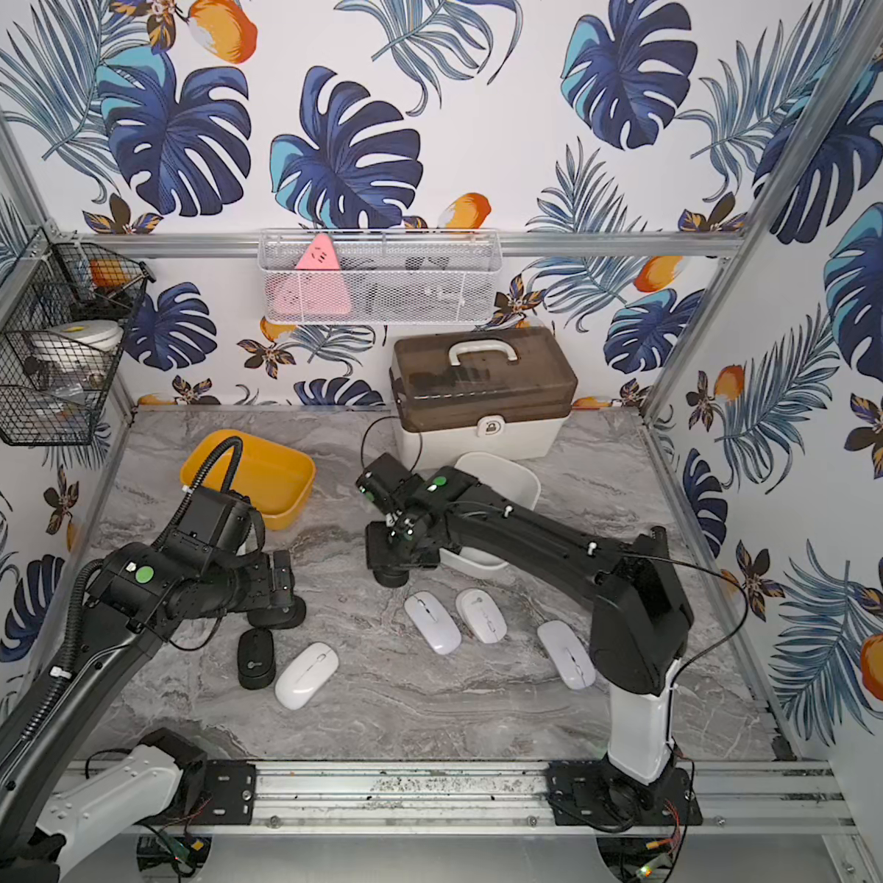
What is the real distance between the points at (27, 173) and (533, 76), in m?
0.777
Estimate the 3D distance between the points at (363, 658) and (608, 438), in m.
0.710
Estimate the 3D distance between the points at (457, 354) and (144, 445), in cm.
68.2
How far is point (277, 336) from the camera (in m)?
1.131
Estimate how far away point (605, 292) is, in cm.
104.0
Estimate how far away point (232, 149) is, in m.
0.845
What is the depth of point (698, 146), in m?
0.843
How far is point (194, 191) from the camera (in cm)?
89.7
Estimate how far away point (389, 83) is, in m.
0.775
